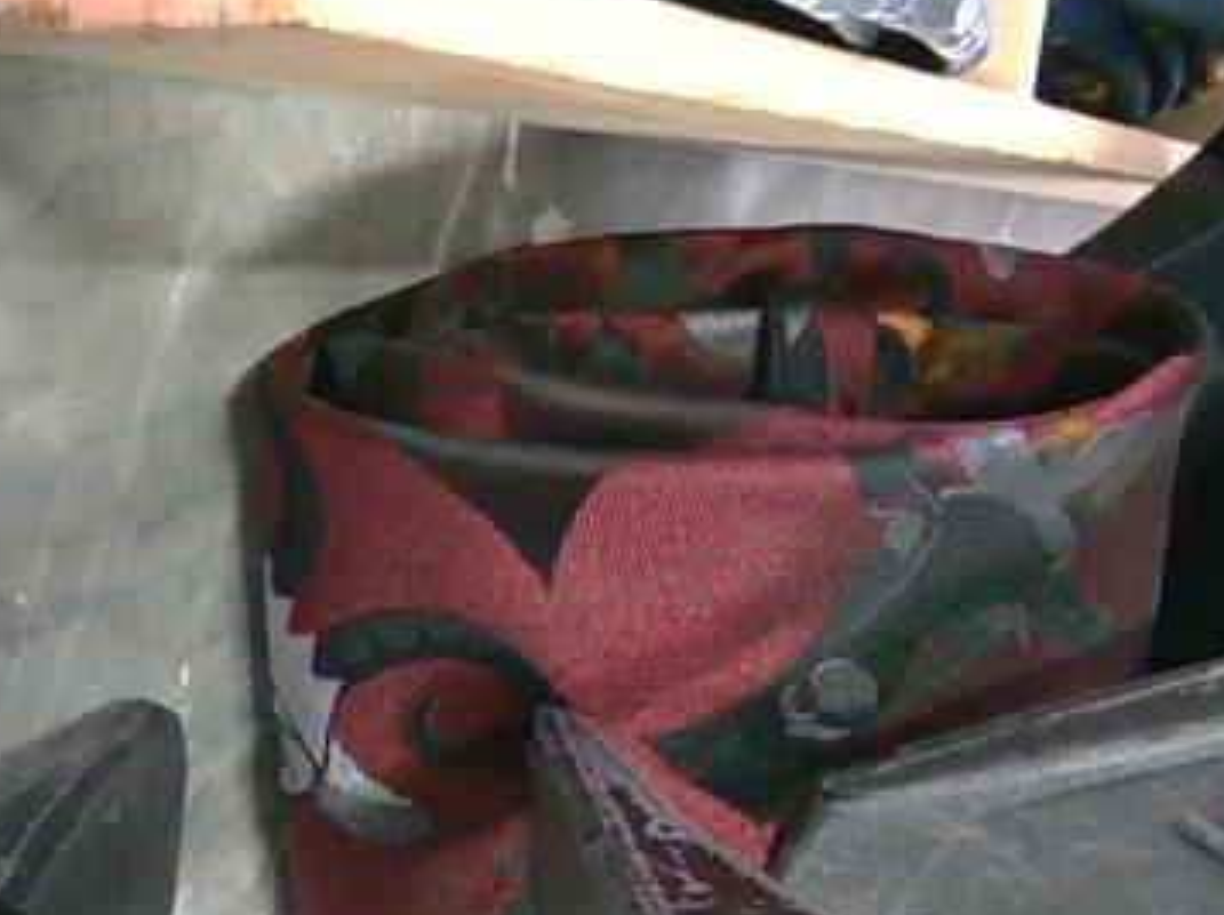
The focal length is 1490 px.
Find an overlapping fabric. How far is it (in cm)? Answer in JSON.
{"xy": [718, 488], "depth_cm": 12.7}
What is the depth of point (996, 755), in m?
0.130
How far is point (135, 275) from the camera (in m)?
0.140
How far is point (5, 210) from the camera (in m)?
0.129
